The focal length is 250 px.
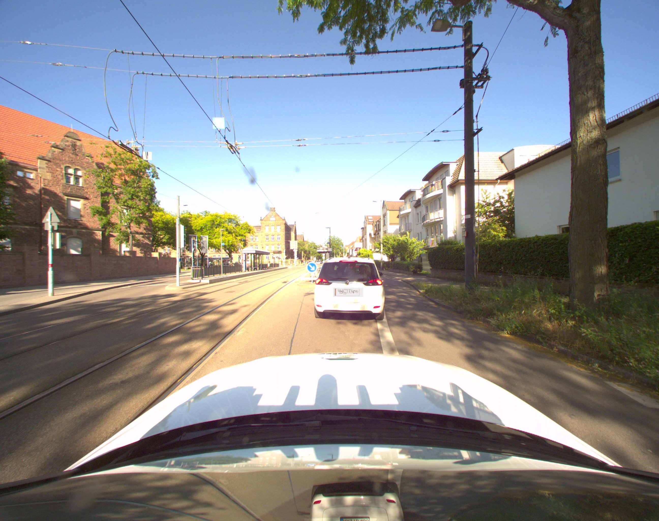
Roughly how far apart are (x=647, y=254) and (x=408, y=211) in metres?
30.2

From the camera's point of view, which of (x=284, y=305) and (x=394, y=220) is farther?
(x=394, y=220)

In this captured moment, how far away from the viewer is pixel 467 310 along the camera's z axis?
6.77 metres

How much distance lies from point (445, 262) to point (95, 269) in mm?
27571

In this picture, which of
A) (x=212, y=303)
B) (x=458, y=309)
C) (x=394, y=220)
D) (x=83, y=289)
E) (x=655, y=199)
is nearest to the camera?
(x=458, y=309)

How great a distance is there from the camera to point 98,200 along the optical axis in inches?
1284

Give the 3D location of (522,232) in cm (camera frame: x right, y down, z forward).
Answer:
(1253, -171, 1637)

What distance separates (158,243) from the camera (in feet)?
190

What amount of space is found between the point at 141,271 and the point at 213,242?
81.3 ft

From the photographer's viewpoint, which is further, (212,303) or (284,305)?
(212,303)

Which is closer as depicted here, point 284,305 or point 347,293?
point 347,293

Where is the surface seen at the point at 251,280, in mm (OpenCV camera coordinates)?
(-6995, 1769, 20895)

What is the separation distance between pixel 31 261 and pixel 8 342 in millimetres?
16193

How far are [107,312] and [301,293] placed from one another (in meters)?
6.86

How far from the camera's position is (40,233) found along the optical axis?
93.5 ft

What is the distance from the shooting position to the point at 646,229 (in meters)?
6.20

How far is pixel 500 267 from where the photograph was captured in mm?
11534

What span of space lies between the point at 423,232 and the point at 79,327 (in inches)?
1206

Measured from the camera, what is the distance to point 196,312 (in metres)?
7.57

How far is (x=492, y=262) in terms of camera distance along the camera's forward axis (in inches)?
473

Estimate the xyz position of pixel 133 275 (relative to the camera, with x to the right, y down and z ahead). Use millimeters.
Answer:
(-20434, 1637, 25063)

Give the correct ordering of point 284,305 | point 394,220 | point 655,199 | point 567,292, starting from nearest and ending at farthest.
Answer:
point 567,292 → point 284,305 → point 655,199 → point 394,220

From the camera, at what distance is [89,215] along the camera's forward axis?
31.8m
